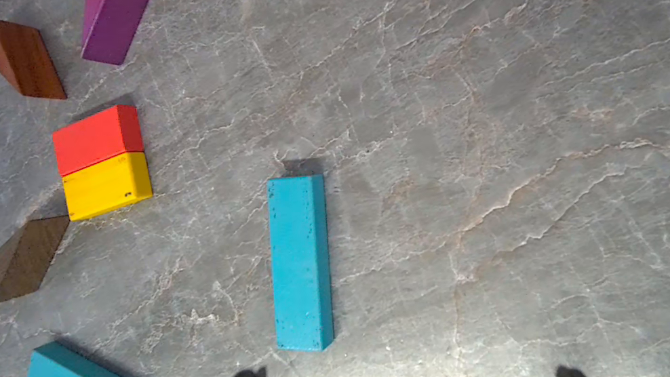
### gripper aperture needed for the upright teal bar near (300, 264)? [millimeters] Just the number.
34

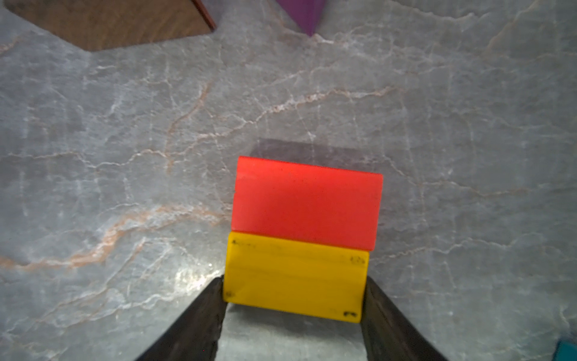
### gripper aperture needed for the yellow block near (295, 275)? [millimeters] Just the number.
28

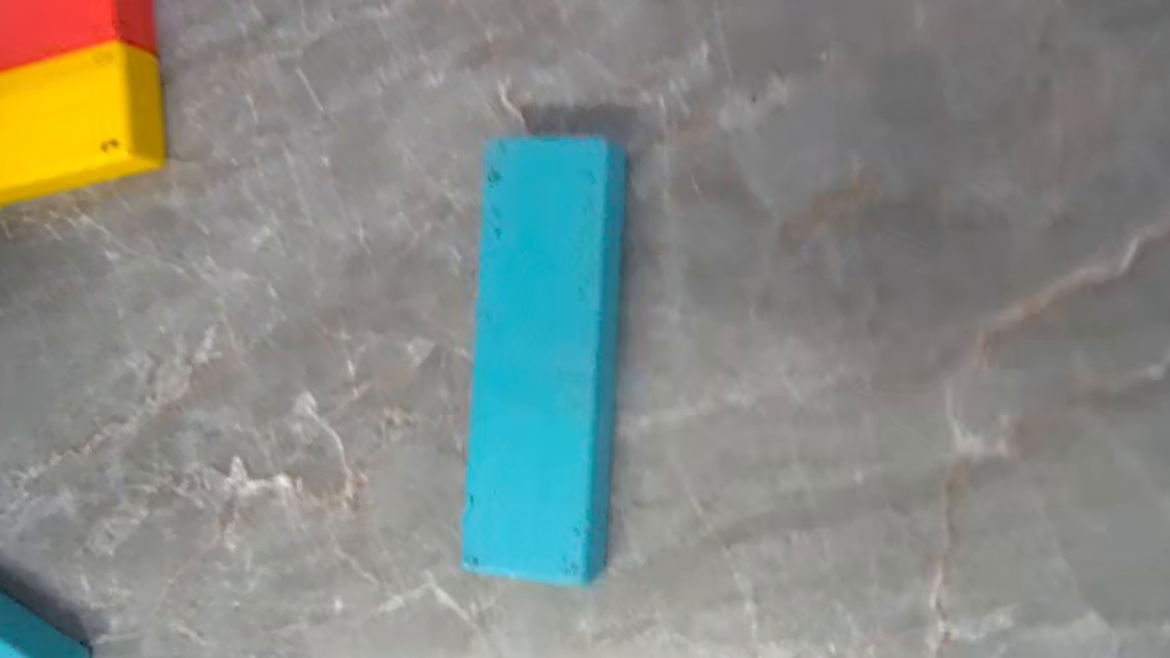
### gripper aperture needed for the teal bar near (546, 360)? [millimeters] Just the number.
32

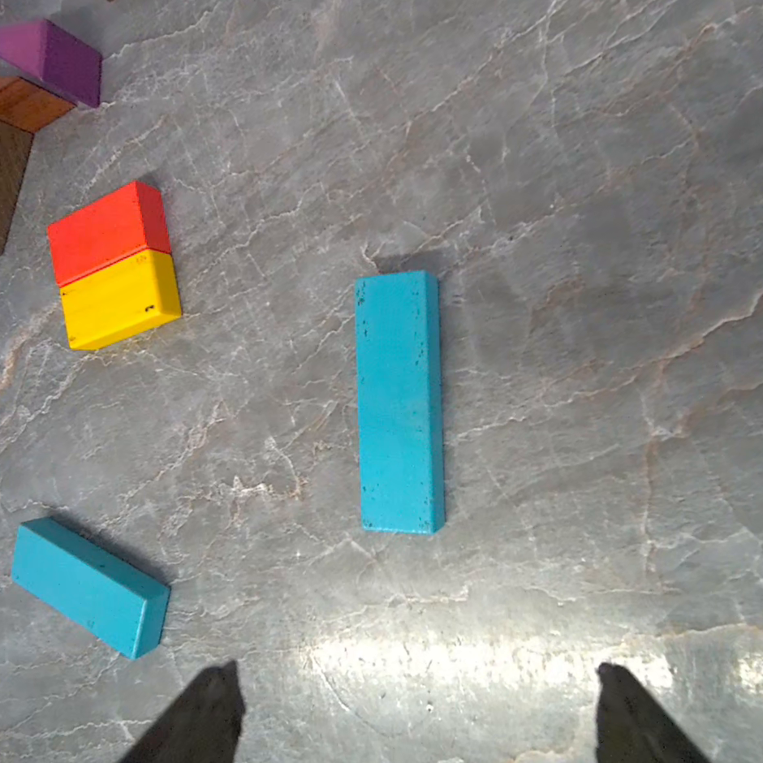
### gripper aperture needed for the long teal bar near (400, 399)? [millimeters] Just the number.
32

